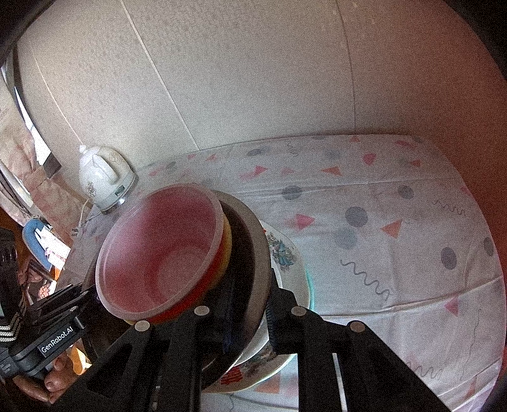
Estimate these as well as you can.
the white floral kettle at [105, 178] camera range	381 mm
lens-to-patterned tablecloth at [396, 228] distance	196 mm
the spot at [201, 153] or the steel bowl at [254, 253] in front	the steel bowl at [254, 253]
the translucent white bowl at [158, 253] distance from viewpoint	167 mm
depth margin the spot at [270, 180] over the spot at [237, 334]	233 mm
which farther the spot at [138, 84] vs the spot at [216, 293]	the spot at [138, 84]
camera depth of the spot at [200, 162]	426 mm
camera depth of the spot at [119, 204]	436 mm
